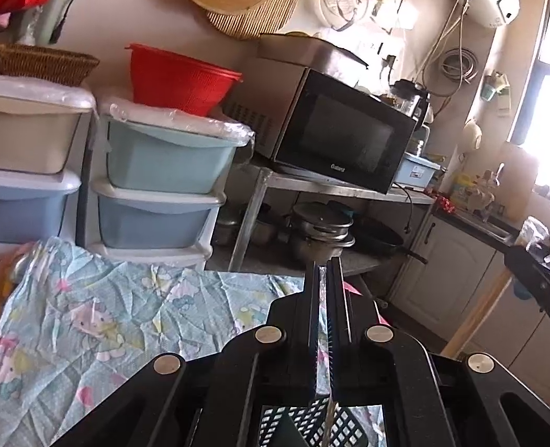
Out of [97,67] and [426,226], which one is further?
[426,226]

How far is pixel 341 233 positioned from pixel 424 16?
1335 millimetres

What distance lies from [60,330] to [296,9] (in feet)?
3.794

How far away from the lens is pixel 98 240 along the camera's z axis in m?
0.680

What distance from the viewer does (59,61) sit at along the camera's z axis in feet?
1.506

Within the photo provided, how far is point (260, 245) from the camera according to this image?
1.197m

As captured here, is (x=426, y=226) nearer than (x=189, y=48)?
No

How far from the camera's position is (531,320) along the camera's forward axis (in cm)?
115.9

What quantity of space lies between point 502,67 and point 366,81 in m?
1.197

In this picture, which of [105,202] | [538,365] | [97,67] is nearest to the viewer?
[105,202]

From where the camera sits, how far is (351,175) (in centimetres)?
89.0

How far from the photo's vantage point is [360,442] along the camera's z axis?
27.7 centimetres

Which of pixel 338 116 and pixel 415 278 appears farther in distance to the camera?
pixel 415 278

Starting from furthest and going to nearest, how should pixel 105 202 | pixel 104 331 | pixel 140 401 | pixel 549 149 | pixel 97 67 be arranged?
pixel 549 149
pixel 97 67
pixel 105 202
pixel 104 331
pixel 140 401

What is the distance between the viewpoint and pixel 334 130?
0.817 metres

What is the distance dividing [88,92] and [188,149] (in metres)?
0.246

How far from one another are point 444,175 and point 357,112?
1.241m

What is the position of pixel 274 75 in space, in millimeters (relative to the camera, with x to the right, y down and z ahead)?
(-9, -404, 821)

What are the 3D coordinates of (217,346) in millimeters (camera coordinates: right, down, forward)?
(-97, 200, 497)

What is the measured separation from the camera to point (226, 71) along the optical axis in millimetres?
626

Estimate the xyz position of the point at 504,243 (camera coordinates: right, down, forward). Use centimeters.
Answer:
(111.7, 12.1, 129.9)

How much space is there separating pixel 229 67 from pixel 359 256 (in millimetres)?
973

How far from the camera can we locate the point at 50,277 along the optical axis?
45.2cm
